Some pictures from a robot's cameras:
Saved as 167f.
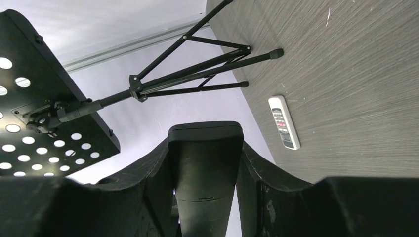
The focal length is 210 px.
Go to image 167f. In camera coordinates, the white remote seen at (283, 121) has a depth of 49.6 centimetres.
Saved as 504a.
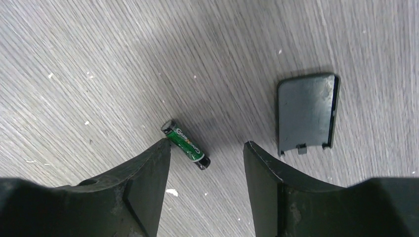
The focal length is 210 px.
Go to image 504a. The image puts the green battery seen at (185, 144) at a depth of 14.6 centimetres.
